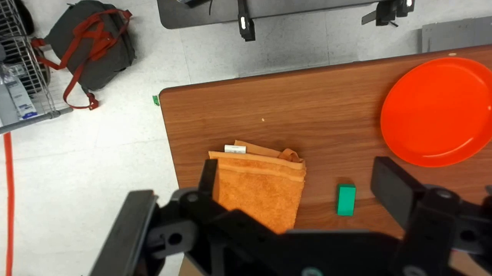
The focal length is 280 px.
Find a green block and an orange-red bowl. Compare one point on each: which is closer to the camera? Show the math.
Green block: pixel (346, 199), depth ≈ 53.2 cm
Orange-red bowl: pixel (438, 111), depth ≈ 47.8 cm
Compare the depths: 47.8 < 53.2
Closer: orange-red bowl
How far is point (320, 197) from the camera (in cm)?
55.4
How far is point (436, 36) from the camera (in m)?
1.003
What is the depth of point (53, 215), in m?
1.624
